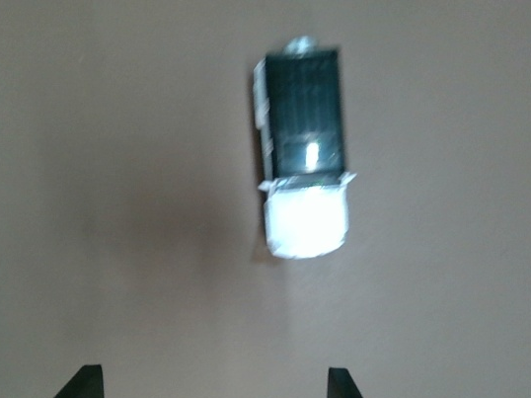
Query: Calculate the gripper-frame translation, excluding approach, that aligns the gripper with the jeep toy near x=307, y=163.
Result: right: 4.8 cm; up: 9.6 cm
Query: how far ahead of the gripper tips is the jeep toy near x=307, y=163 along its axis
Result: 7.0 cm
